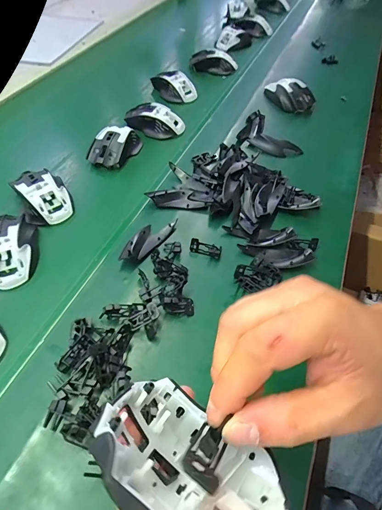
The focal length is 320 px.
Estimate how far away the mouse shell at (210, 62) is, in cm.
76.6
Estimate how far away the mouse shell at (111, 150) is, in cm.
55.5
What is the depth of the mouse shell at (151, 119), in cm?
60.5
